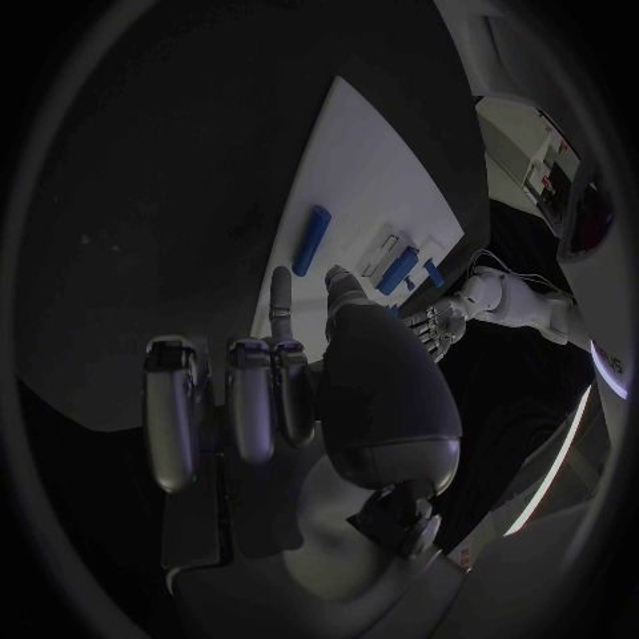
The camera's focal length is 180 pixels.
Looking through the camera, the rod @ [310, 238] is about 134 millimeters away.
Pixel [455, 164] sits 147 millimeters from the camera.
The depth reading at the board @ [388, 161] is 119 millimeters.
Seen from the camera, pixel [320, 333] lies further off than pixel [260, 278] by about 120 millimeters.
